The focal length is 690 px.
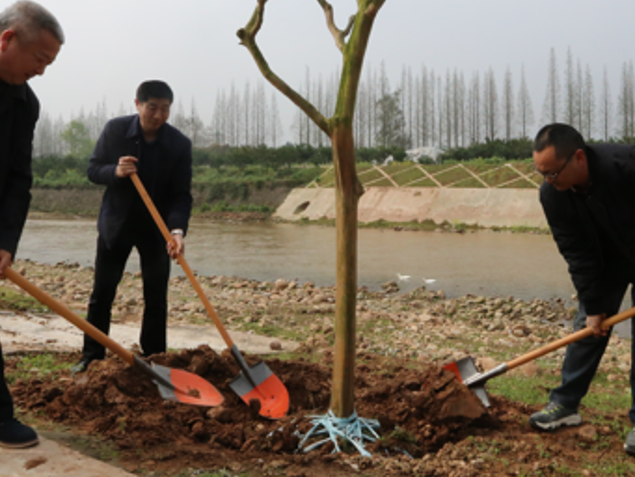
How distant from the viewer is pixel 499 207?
2219 cm

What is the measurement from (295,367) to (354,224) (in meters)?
1.40

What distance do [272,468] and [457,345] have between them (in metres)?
3.73

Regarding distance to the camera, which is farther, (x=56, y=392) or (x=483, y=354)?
(x=483, y=354)

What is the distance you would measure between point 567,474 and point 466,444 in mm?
448

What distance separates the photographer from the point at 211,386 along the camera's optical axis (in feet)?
12.1

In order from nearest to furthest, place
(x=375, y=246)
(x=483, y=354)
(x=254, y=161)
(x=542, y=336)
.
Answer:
1. (x=483, y=354)
2. (x=542, y=336)
3. (x=375, y=246)
4. (x=254, y=161)

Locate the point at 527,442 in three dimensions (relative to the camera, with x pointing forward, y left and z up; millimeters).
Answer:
(2970, -906, -870)

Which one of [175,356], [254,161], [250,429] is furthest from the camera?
[254,161]

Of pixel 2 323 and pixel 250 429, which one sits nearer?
pixel 250 429

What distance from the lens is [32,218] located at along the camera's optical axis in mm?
30550

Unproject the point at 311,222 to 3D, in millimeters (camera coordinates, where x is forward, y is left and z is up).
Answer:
(25721, 161, 614)

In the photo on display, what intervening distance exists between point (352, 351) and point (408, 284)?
26.7 ft

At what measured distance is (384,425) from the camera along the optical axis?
10.5ft

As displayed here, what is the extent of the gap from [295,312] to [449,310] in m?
1.92

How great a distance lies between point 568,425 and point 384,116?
53.5 m

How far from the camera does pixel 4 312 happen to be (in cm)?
666

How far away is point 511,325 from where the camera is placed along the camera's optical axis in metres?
7.30

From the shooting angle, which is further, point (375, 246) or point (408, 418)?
point (375, 246)

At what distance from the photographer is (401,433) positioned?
3041 millimetres

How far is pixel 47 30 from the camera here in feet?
8.46

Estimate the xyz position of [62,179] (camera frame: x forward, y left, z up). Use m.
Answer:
(41.51, 14.92, 3.52)

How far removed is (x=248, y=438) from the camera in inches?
117
